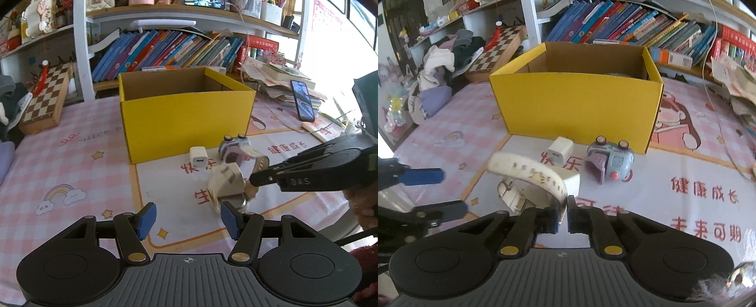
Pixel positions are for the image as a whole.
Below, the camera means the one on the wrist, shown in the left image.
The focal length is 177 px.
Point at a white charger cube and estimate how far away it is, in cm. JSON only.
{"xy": [199, 156], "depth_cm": 28.9}
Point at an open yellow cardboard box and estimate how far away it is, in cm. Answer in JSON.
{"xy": [186, 123], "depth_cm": 28.6}
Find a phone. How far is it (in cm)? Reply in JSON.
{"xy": [302, 100], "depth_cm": 50.4}
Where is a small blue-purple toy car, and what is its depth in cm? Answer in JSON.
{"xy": [234, 147], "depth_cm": 29.7}
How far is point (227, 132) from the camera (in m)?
0.33
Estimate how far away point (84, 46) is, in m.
0.40
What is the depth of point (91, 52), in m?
0.45
